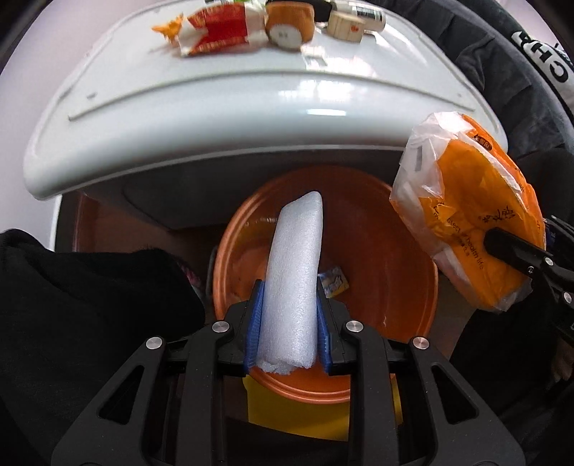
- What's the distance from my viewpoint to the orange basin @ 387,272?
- 11.3 inches
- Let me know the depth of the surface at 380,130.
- 5.5 inches
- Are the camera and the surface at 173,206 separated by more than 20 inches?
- nope
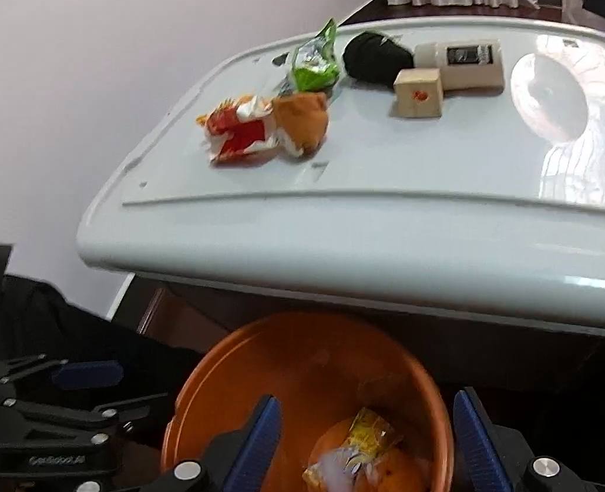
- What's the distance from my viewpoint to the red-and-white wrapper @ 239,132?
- 11.9 inches
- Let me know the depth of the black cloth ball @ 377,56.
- 11.9 inches
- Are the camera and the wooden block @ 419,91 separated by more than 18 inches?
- nope
